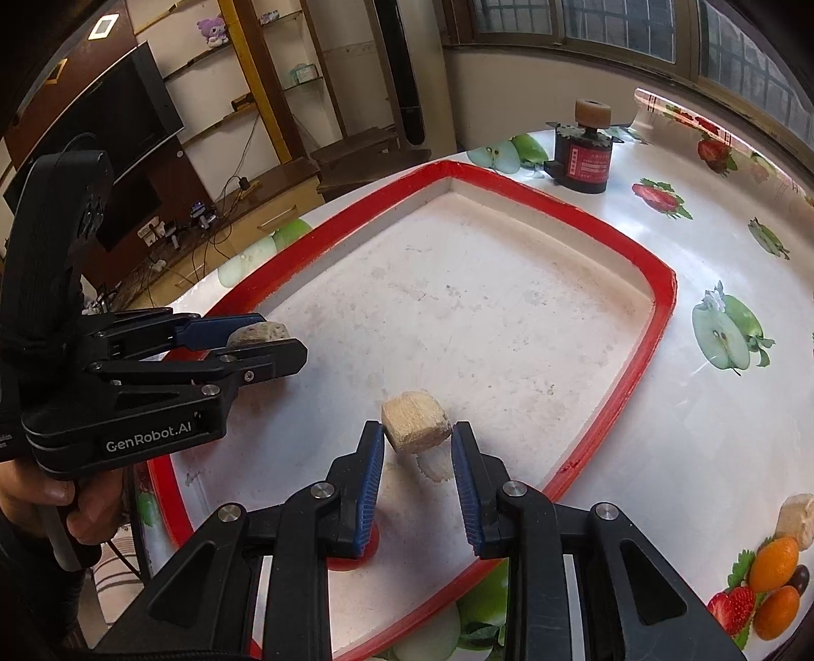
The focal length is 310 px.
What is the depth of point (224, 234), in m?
1.304
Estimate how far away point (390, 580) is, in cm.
10.8
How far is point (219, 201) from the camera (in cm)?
148.1
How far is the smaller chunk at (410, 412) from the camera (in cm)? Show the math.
Real size ≈ 2.5 cm
Edges: (402, 393), (427, 449)
Apparent size = √((427 - 402)² + (449 - 393)²) = 61 px
Distance = focal length × real size / apparent size = 310 × 2.5 / 61 = 12.7 cm
